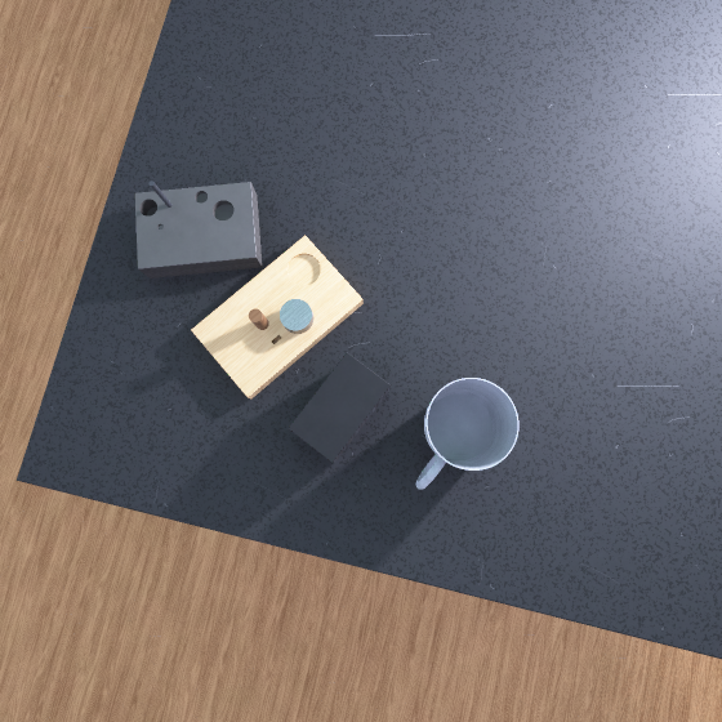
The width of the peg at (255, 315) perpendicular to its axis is 0.6 inches.
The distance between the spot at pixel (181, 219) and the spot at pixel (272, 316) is 6.4 inches.
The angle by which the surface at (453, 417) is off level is 0 deg.
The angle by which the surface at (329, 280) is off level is 0 deg.
